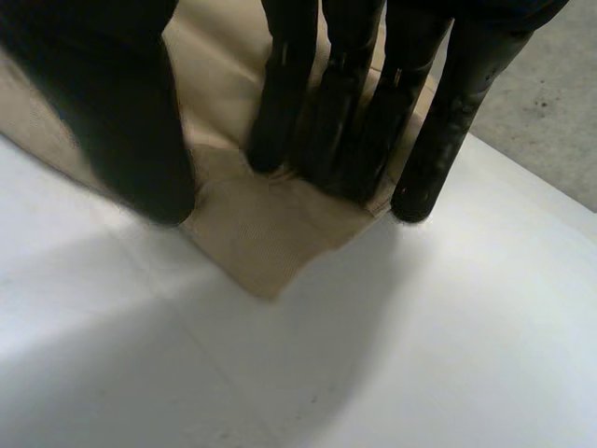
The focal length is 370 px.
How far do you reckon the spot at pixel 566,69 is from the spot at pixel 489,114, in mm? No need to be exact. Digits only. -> 98
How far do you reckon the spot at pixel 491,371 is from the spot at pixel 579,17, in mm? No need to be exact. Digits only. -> 455
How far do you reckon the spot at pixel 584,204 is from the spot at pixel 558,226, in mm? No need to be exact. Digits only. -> 147
